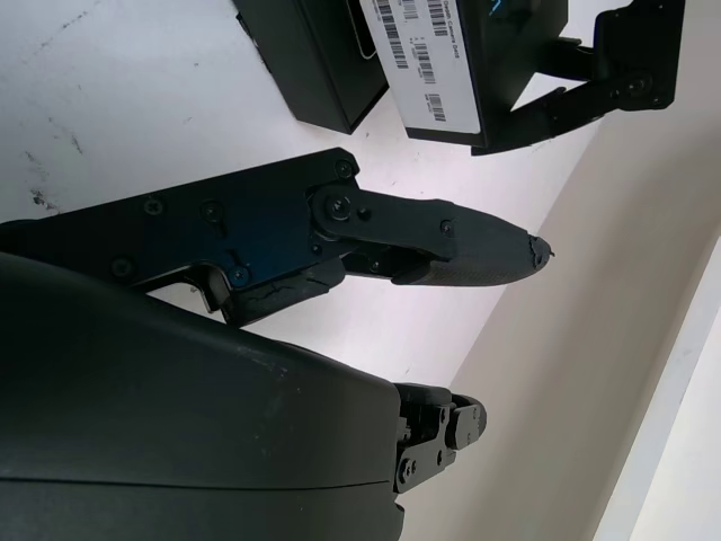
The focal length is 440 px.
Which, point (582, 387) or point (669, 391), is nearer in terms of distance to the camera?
point (669, 391)

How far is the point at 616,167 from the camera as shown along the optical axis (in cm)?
86.2

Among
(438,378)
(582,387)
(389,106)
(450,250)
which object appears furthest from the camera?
(582,387)

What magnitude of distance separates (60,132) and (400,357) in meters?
0.373

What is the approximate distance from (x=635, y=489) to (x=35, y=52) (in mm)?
738

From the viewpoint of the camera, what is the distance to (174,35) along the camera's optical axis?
167 mm

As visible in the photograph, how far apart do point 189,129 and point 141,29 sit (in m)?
0.040

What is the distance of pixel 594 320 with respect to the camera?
85.2cm

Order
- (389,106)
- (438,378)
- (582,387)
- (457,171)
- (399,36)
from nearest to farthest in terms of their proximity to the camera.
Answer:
1. (399,36)
2. (389,106)
3. (457,171)
4. (438,378)
5. (582,387)

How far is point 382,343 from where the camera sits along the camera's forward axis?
41.9cm

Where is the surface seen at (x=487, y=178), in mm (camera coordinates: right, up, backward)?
(126, 100, -477)

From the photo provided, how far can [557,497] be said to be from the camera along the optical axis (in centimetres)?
73.0

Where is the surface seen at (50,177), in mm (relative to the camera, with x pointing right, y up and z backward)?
(-112, 33, -153)

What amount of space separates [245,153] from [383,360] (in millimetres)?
276

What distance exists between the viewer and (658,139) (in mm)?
867

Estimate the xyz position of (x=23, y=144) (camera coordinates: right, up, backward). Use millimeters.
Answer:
(-114, 41, -144)

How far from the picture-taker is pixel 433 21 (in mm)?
160

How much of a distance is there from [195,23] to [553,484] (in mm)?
823

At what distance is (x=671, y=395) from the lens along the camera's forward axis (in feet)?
2.042

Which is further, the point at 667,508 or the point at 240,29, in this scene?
the point at 667,508

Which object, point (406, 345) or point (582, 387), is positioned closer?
point (406, 345)

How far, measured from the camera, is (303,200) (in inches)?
3.46
